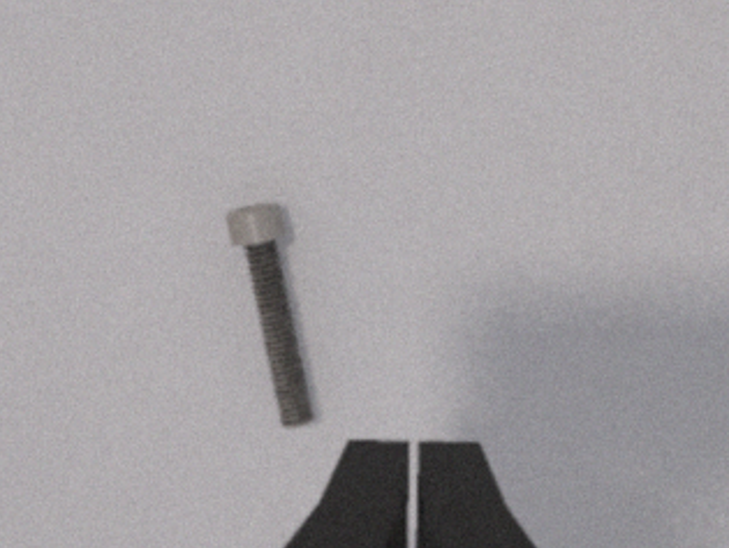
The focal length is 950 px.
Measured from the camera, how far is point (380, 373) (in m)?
0.224

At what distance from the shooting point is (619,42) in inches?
8.08

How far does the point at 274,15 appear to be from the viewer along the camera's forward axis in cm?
21.1

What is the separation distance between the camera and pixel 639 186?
0.691 ft

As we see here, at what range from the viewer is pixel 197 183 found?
220 millimetres

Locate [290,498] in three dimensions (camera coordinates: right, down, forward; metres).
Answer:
(-0.018, 0.054, 0.232)

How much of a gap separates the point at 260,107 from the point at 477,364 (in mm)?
77

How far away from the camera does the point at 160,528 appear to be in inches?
9.32

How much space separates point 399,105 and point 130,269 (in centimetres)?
7.3

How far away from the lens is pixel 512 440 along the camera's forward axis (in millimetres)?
225

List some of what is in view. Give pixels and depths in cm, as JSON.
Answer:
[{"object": "bolt", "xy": [274, 306], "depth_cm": 21.5}]

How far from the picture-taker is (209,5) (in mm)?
212

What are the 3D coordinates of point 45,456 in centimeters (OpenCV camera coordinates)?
(-7.7, 4.4, 23.6)
